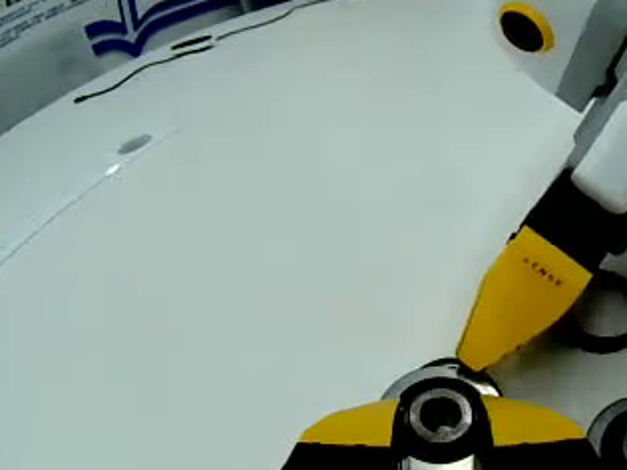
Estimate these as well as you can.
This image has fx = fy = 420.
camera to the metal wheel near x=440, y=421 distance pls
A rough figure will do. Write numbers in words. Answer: One hundred twenty-two millimetres.
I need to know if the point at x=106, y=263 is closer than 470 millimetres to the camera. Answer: Yes.
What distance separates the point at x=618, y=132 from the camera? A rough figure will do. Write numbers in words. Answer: Eighty-nine millimetres.
